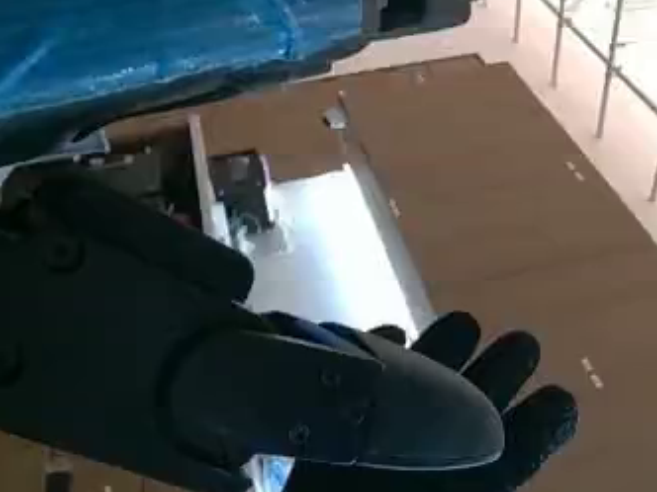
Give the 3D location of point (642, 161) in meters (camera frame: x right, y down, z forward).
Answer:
(1.581, -0.428, 3.793)

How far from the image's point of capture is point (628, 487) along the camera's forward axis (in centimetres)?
233.5

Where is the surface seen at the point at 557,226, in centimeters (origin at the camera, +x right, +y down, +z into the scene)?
(97.3, -8.4, 324.0)

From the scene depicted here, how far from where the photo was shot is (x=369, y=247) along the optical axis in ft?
11.207

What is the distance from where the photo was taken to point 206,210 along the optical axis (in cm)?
320.0

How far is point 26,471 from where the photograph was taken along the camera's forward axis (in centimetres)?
220.5

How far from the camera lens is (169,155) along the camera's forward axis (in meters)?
3.572

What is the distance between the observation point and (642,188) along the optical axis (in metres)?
3.645

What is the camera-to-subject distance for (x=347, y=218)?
3543 millimetres

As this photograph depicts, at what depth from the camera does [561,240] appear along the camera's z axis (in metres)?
3.177

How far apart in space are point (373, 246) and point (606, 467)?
1418 millimetres

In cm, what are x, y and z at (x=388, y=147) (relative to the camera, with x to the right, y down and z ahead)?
(28.7, -46.5, 363.4)

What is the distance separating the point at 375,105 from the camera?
3.880 metres
